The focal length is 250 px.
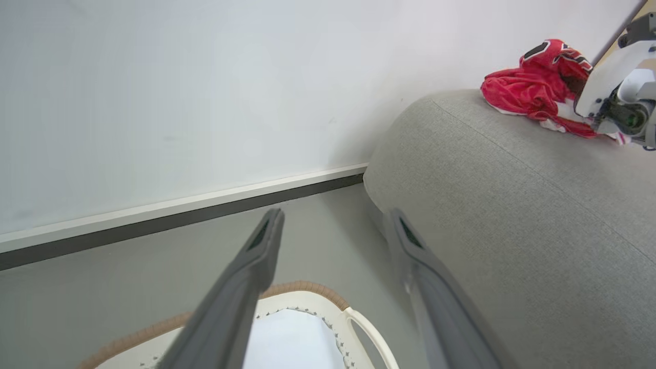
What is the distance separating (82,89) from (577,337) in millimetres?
659

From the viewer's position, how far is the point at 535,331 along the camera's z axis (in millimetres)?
320

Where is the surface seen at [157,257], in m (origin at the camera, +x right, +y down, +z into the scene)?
(-0.304, 0.110, 0.436)

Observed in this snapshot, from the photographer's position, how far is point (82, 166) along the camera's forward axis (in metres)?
0.333

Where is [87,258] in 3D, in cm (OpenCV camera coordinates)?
(-40.2, 10.6, 40.0)

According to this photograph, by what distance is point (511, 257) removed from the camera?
330 mm

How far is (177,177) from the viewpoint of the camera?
42.5cm

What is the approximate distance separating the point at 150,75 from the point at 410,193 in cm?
42.4

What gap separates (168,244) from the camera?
0.458 metres

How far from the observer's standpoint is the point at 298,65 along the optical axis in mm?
405

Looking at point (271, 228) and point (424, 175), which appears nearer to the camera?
point (271, 228)

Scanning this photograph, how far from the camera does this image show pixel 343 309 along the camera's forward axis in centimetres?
30.6

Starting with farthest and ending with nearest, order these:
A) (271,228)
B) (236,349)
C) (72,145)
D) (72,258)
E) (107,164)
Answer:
(72,258)
(107,164)
(72,145)
(271,228)
(236,349)

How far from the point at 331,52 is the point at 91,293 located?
21.33 inches

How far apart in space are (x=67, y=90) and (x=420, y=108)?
0.490 metres

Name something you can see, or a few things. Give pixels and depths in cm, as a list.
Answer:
- dark baseboard (205, 212): 50.6 cm
- clothing (528, 87): 36.8 cm
- seat (512, 205): 32.5 cm

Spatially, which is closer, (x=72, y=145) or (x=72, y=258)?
(x=72, y=145)

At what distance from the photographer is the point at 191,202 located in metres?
0.460
